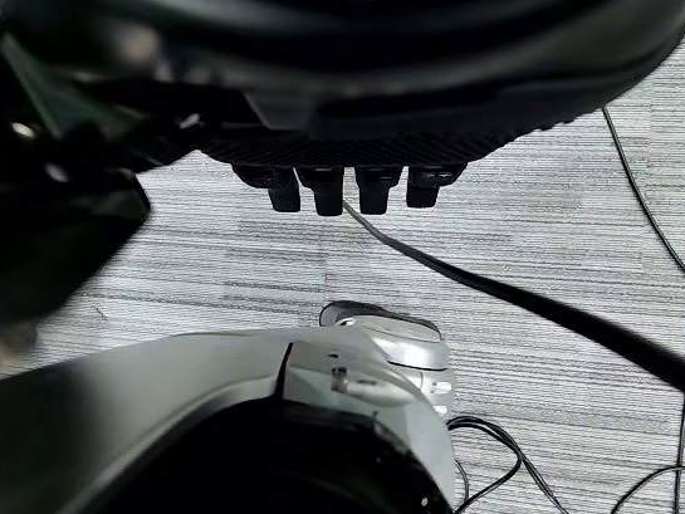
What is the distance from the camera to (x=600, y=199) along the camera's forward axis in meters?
0.588

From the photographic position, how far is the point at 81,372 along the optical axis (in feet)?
0.385

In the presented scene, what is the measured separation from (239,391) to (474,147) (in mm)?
109

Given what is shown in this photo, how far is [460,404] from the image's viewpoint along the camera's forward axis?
0.593 metres

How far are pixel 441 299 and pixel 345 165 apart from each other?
1.837ft

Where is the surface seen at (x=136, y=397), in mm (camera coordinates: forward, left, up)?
(113, 62, -42)

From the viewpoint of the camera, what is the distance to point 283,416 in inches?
5.41

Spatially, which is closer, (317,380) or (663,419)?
(317,380)

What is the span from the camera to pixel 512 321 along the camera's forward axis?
0.590 meters

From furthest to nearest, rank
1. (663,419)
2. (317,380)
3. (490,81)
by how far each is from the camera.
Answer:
1. (663,419)
2. (317,380)
3. (490,81)

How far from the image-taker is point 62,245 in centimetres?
10.2

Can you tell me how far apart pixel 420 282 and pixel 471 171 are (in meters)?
0.195

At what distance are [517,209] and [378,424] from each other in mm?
542

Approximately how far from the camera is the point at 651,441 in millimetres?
549

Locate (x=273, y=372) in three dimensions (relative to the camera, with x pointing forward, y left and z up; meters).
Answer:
(0.155, 0.029, -0.048)

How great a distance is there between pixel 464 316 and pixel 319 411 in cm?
49.8

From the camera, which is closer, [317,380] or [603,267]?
[317,380]

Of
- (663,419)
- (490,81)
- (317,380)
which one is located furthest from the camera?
(663,419)

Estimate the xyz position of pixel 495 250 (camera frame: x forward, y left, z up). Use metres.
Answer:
(0.604, -0.244, 0.009)

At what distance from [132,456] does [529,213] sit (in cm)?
62.8

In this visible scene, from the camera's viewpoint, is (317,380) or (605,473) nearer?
(317,380)

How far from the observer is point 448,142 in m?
0.066

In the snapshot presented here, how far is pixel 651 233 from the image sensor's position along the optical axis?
1.888 ft
